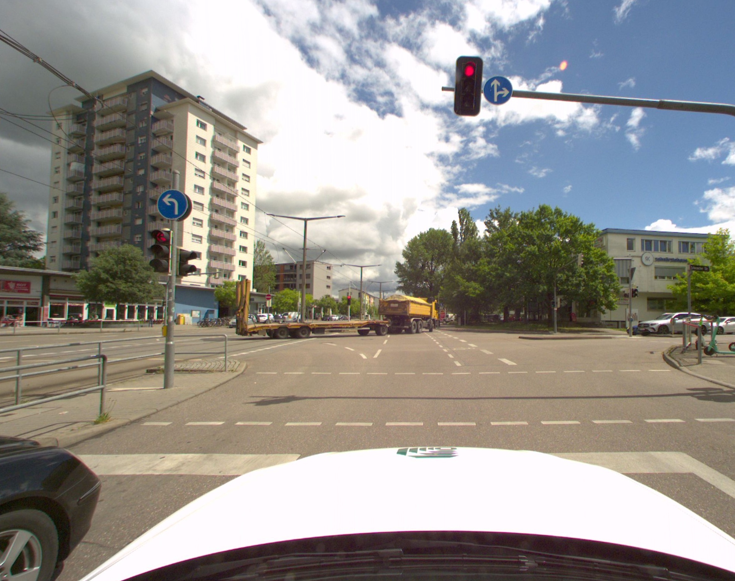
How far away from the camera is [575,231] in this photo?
32253mm

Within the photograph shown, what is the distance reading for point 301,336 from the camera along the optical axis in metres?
23.5

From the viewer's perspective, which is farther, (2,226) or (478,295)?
(2,226)

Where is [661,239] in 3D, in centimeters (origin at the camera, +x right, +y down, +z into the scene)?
(3242, -558, 3633)

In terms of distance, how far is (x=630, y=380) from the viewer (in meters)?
6.80

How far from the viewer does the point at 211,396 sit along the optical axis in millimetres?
7078

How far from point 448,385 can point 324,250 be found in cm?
2629

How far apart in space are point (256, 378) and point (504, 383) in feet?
18.4

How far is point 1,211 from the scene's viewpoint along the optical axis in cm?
6148

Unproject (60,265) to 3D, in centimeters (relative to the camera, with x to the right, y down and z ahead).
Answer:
(-5499, -422, 7704)

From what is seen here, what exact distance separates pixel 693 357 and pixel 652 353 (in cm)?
182

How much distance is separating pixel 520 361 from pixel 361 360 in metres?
4.84

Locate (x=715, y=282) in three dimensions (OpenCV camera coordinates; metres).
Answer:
(33.71, -0.82, 30.97)

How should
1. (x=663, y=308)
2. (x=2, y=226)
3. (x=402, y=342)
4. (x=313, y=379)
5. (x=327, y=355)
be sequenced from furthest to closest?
(x=2, y=226) > (x=663, y=308) > (x=402, y=342) > (x=327, y=355) > (x=313, y=379)

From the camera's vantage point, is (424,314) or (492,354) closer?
(492,354)

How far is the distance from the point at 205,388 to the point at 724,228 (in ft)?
159

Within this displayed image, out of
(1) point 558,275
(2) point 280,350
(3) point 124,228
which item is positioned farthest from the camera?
(3) point 124,228

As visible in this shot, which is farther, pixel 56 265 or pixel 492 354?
pixel 56 265

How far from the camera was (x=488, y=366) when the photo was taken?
9.52 metres

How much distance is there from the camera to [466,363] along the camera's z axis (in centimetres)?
1022

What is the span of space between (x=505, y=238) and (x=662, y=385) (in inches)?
1288

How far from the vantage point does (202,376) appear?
29.7 feet

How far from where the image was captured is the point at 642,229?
118 ft
